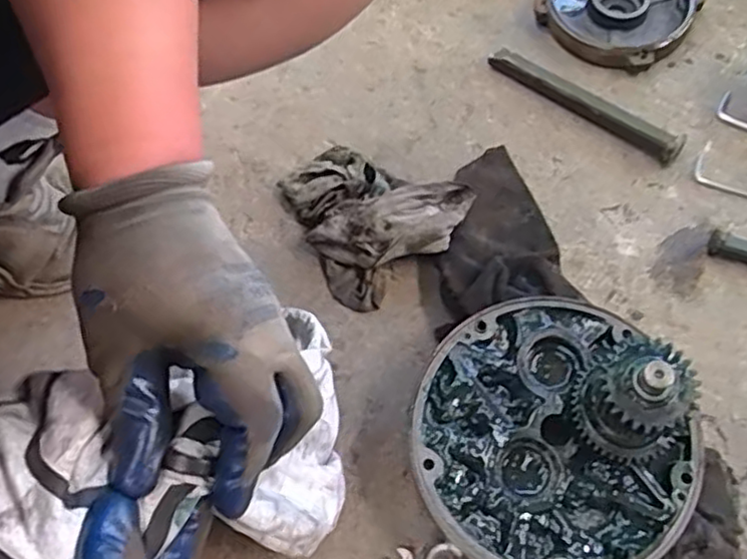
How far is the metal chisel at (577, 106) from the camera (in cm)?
69.5
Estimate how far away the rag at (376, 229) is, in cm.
63.1
